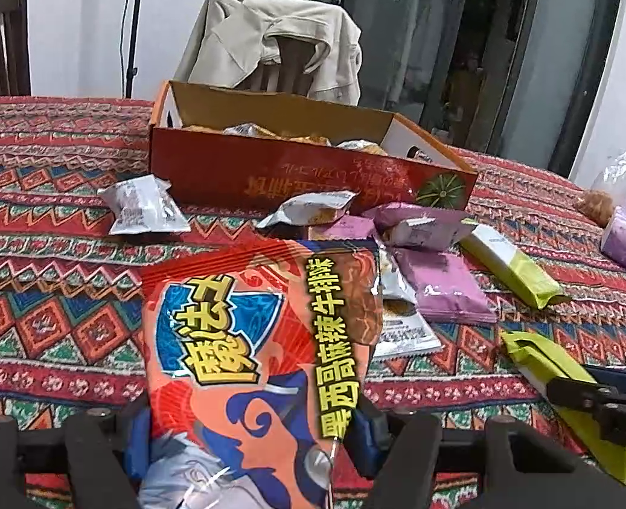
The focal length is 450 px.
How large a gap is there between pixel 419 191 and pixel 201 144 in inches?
8.35

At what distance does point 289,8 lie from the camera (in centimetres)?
122.1

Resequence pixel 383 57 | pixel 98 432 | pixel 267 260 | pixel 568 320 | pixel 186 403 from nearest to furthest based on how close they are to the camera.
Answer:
pixel 98 432, pixel 186 403, pixel 267 260, pixel 568 320, pixel 383 57

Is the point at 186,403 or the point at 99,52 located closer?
the point at 186,403

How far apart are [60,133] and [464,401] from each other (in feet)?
1.71

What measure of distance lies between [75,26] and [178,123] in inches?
57.05

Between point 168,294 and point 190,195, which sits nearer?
point 168,294

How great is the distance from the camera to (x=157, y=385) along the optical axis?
11.3cm

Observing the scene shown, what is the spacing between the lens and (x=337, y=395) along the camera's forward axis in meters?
0.11

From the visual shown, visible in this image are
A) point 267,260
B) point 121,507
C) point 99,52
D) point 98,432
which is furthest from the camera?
point 99,52

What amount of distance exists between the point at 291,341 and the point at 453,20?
2.36m

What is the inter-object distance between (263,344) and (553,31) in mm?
2791

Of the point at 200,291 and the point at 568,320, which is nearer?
the point at 200,291

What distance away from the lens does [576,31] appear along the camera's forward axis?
6.976ft

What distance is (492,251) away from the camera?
0.41 meters

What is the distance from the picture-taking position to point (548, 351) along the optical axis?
287 mm

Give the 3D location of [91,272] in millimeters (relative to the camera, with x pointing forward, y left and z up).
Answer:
(272, 146, -11)

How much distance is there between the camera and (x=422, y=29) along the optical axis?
240.7cm

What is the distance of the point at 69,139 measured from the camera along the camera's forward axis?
46.6cm

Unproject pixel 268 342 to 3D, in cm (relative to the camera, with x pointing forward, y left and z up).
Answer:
(11.9, 1.2, -2.3)

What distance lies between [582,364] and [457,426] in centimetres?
15.5

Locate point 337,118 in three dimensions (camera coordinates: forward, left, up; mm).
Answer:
(602, -37, 187)

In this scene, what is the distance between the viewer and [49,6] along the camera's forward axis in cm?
114.2
